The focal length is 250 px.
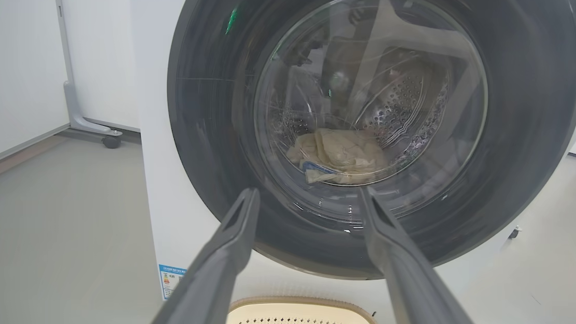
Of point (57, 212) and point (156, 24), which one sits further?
point (57, 212)

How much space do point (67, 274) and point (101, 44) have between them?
715 millimetres

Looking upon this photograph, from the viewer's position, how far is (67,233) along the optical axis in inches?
24.05

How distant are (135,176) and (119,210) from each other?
0.158 meters

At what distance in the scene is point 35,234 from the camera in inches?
23.19

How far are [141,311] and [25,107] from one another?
762 mm

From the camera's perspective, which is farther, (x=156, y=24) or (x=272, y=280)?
(x=272, y=280)

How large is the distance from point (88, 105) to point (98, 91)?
0.079 m

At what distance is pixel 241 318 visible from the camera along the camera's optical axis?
406mm

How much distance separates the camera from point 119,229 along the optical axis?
0.652m

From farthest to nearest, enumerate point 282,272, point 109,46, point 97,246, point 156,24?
point 109,46, point 97,246, point 282,272, point 156,24

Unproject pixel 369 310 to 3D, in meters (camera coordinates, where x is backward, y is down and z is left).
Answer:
(-0.439, 0.257, -0.140)

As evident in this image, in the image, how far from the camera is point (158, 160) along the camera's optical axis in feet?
1.138

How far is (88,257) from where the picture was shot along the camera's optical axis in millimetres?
570

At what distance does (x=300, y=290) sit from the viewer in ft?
1.446

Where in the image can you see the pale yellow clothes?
(339, 155)

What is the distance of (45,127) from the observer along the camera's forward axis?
2.856 feet

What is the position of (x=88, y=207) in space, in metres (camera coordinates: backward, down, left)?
(-0.686, 0.120, 0.523)
